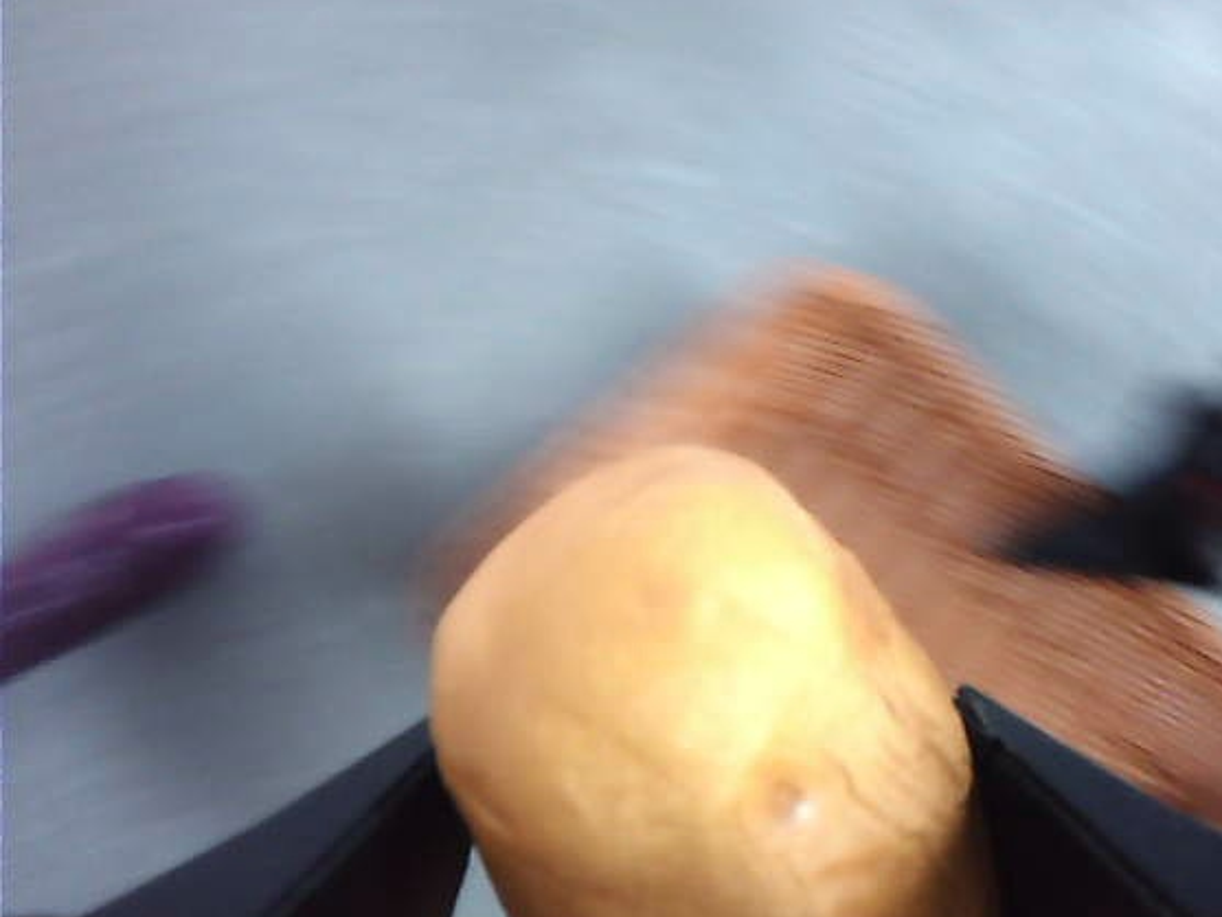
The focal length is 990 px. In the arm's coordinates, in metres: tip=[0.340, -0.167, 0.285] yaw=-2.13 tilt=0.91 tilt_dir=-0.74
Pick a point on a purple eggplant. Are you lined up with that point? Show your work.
Purple eggplant: at (139, 542)
Where the gripper would land if lowered straight down: (718, 723)
Error right in the image: about -0.162 m
Error up in the image: about 0.133 m
Image right, in the arm's axes = (cos(yaw), sin(yaw)) = (cos(-2.13), sin(-2.13)) = (-0.531, -0.848)
Image up, in the arm's axes = (-sin(yaw), cos(yaw)) = (0.848, -0.531)
Move = error right * image right + error up * image up = -0.162 * (-0.531, -0.848) + 0.133 * (0.848, -0.531) = (0.199, 0.067) m
Target = tip + move = (0.340, -0.167) + (0.199, 0.067) = (0.539, -0.100) m
Length of the move = sqrt(0.199^2 + 0.067^2) = 0.210 m
Lined up (within 0.02 m)? 0.210 >= 0.02, so no
